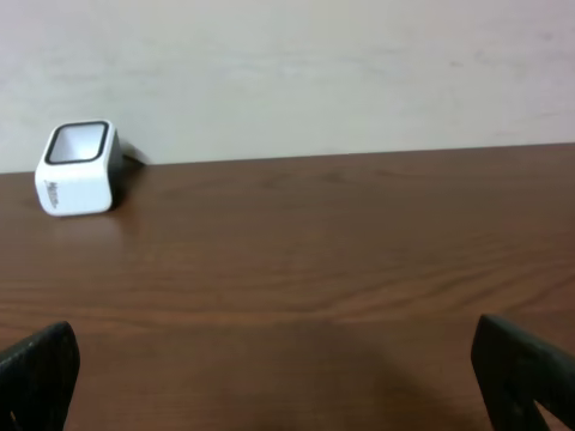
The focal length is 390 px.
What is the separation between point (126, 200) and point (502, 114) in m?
0.54

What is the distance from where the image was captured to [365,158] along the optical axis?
0.58m

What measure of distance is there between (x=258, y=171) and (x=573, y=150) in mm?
457

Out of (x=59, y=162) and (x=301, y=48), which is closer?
(x=59, y=162)

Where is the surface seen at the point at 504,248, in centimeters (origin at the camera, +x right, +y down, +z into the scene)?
(21.0, 3.2, 38.6)

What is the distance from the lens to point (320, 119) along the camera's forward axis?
56.3cm

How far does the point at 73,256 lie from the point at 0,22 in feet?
1.12

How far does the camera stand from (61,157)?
0.46 meters

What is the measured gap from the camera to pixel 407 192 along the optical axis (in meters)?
0.49

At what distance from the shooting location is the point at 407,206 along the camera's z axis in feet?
1.50

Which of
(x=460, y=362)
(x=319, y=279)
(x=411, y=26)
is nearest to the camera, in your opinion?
(x=460, y=362)

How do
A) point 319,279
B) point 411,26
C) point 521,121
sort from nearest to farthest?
1. point 319,279
2. point 411,26
3. point 521,121

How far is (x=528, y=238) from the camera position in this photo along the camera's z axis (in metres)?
0.40

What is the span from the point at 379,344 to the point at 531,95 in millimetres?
464

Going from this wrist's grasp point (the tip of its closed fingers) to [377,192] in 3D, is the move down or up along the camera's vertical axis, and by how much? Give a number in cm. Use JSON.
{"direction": "up", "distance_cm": 6.4}

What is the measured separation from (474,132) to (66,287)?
566 millimetres

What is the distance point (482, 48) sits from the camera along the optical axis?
52.3 cm

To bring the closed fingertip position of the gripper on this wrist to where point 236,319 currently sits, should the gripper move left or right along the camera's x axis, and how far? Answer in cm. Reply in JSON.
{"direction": "left", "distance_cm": 3.7}

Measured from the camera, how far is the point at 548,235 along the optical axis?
401 millimetres

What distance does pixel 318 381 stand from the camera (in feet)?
0.87

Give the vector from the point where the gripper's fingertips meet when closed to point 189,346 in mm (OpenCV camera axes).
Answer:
(-70, 66, 199)

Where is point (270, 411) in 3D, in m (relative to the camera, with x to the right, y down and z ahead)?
(-0.011, 0.125, 0.248)

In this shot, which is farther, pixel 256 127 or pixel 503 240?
pixel 256 127

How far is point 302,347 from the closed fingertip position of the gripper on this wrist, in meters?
0.21

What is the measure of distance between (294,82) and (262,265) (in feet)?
0.93

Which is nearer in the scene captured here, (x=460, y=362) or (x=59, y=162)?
(x=460, y=362)

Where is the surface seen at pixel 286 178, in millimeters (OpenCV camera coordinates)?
(-1, -50, 533)
